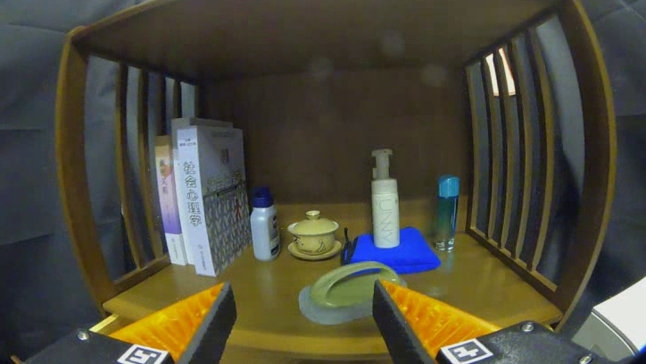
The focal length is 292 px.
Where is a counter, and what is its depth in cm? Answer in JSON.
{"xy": [488, 276], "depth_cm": 30.8}
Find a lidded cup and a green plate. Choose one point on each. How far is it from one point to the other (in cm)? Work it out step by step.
Lidded cup: at (314, 234), depth ≈ 42.3 cm
Green plate: at (349, 285), depth ≈ 29.9 cm
Gap across the image ≈ 5.0 cm
Depth gap = 42.3 - 29.9 = 12.4 cm
Distance = sqrt(gap across the image^2 + depth gap^2) = sqrt(5.0^2 + 12.4^2) = 13.4 cm
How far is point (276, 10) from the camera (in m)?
0.256
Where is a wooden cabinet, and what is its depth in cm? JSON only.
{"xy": [336, 7], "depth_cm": 25.4}
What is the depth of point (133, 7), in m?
0.213
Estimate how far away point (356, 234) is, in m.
0.538
